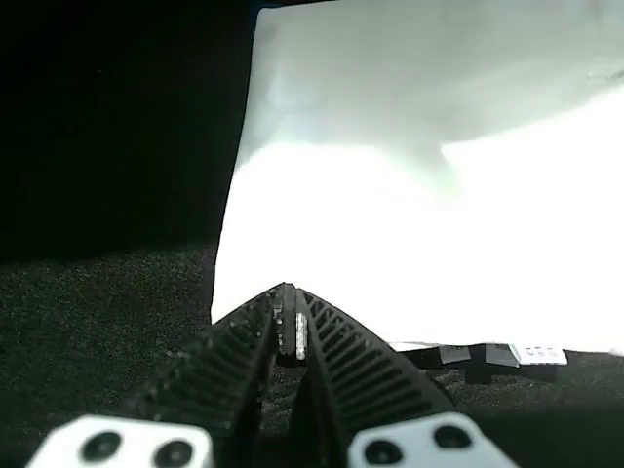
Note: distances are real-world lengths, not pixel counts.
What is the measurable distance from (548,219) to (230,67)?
6.89 inches

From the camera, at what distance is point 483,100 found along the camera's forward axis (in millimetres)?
219

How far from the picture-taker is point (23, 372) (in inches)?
8.95

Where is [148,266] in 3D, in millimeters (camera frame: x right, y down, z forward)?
(-91, 17, 230)

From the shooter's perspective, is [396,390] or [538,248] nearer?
[396,390]

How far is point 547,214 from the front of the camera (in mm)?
205

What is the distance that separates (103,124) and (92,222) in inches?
2.04

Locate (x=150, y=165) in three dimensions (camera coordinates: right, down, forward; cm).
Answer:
(-9.1, -3.6, 23.1)

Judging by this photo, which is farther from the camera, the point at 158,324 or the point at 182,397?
the point at 158,324

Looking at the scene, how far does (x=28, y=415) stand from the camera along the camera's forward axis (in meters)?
0.225

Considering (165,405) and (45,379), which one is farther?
(45,379)

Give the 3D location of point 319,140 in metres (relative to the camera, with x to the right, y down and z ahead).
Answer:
(-0.002, -0.046, 0.215)

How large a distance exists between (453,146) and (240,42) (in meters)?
0.123

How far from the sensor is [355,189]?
208mm

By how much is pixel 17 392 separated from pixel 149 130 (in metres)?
0.152

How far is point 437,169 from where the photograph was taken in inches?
8.33

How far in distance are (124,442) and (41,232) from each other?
197 millimetres

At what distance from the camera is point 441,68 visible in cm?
22.3

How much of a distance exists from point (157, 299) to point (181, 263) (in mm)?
22

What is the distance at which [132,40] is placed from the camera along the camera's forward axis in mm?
232

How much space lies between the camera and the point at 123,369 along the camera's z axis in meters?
0.228
